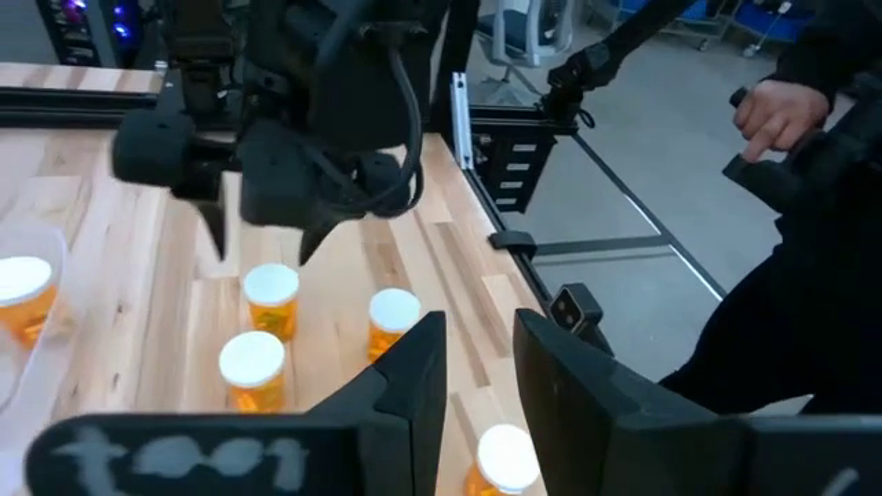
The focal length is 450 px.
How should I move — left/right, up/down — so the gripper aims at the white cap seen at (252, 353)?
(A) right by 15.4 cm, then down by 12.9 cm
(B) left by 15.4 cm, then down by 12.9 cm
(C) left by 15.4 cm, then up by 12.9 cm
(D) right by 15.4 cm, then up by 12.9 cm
(B)
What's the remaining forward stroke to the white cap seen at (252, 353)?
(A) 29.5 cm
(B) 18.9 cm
(B)
